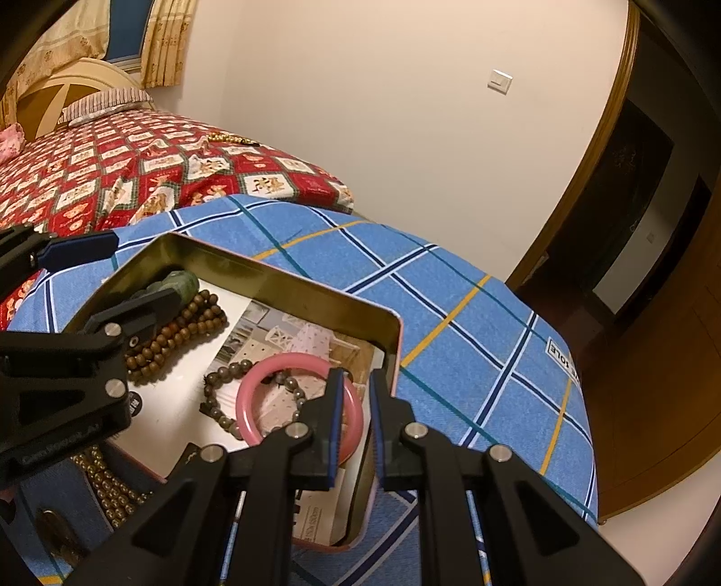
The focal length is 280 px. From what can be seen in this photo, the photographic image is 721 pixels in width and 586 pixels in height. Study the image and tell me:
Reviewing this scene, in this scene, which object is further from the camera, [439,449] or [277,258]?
[277,258]

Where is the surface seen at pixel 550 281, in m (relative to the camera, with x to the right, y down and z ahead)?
(1.825, -0.238, 2.059)

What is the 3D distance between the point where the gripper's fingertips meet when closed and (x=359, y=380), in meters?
0.059

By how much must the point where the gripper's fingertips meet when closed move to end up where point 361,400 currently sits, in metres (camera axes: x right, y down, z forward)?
(0.005, 0.025, 0.046)

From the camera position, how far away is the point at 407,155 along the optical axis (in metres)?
1.115

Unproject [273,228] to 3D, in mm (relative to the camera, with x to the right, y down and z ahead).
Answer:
(-81, -81, 270)

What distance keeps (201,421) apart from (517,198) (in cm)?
122.4

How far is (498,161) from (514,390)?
3.493 ft

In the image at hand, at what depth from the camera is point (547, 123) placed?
27.12 inches

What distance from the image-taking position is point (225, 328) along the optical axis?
0.611ft

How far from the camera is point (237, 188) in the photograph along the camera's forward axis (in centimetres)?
35.2

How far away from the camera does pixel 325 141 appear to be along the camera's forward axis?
1311mm

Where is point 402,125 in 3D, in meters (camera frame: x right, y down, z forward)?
(0.228, -0.831, 1.050)

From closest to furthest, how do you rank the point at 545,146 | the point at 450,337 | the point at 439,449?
the point at 439,449, the point at 450,337, the point at 545,146

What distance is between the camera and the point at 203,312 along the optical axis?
172mm

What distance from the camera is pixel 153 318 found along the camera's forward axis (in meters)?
0.099

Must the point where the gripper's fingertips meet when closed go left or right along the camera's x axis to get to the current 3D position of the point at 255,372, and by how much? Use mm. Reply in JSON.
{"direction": "left", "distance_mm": 59}

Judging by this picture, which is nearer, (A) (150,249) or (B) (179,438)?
(B) (179,438)

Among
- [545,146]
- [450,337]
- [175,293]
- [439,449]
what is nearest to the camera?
[439,449]

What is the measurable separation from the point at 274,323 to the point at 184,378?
0.258ft

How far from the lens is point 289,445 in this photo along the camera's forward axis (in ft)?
0.225

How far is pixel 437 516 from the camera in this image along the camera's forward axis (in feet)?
0.143

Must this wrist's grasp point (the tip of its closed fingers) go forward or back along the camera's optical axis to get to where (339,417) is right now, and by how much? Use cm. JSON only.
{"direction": "back", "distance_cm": 4.3}

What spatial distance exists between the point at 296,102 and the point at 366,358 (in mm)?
1671

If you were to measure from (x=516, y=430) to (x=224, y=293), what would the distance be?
26.5 cm

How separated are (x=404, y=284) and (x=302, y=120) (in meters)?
1.527

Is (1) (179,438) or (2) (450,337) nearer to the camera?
(1) (179,438)
